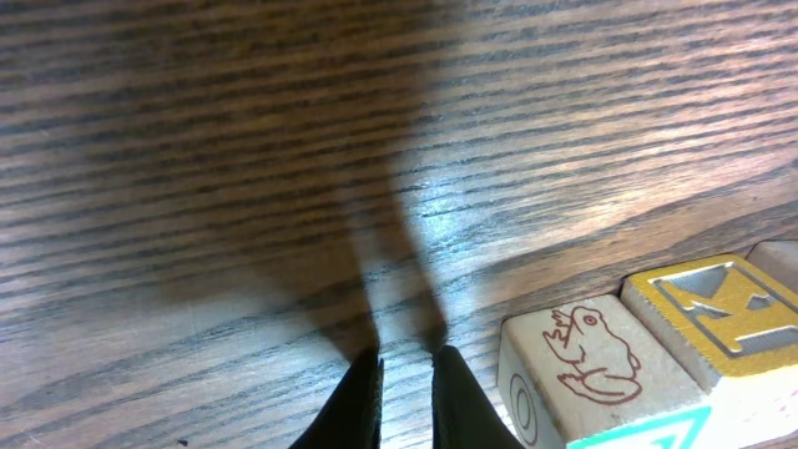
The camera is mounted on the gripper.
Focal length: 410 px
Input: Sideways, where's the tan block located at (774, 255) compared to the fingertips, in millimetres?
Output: Right: 91 mm
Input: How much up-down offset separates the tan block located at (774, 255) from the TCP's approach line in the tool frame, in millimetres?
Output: Up: 23 mm
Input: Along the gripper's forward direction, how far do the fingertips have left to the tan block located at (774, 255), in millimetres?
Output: ~13 mm
